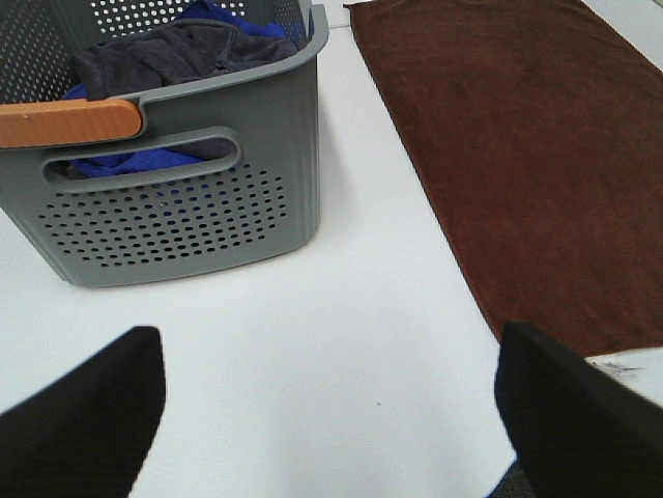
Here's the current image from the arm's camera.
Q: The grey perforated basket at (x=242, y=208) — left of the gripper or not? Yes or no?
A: yes
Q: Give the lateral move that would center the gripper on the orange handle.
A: 5.7 in left.
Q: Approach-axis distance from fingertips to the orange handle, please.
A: Roughly 7.3 in ahead of the tips.
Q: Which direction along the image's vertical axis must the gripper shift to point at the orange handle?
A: That's a move up.
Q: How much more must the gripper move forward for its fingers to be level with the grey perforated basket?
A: 10.4 in along the approach axis.
